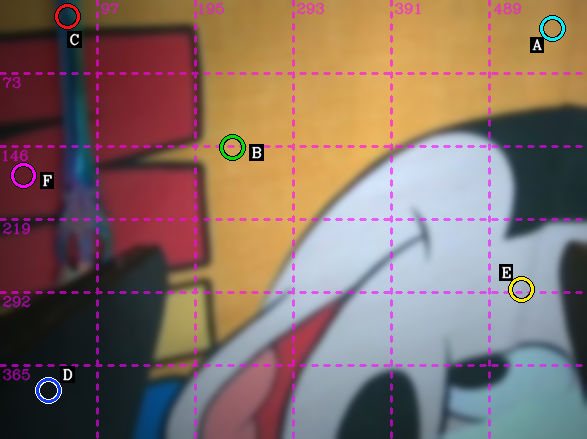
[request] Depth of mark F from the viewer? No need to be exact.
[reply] 0.19m
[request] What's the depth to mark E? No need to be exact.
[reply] 0.28m
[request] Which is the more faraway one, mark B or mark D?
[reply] mark B
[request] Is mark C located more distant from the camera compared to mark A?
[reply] no
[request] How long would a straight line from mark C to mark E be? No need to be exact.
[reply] 0.21m
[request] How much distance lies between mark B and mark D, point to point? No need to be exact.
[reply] 0.12m
